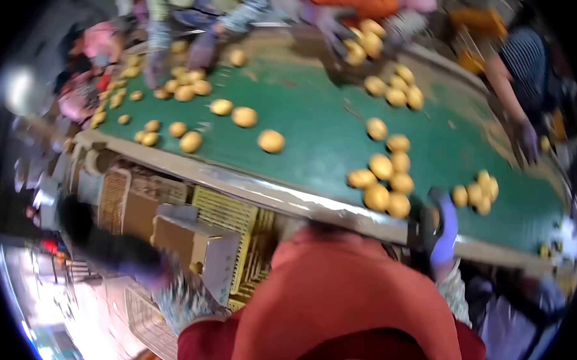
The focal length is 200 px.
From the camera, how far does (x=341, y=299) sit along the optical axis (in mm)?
200

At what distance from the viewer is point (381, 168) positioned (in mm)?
397

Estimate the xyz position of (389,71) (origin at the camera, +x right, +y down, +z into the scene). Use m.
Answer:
(0.285, -0.311, 0.446)

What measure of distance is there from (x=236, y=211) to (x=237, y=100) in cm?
51.3

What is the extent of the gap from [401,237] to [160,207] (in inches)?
38.64

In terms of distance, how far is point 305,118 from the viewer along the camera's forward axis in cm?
47.9

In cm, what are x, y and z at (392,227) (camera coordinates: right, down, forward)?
(21.8, 9.9, 36.5)

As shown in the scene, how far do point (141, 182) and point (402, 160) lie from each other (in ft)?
3.375

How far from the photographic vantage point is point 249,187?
0.410 m

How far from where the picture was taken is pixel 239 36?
1.812 feet

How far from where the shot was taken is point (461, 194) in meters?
0.357

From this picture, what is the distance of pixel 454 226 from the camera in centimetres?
25.4

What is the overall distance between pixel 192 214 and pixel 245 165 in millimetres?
552

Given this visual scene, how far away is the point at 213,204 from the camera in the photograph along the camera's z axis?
2.921ft

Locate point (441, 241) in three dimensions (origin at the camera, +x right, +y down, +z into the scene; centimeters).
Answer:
(26.6, 10.6, 25.4)

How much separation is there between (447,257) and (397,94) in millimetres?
405

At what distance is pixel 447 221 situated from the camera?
25.4 centimetres
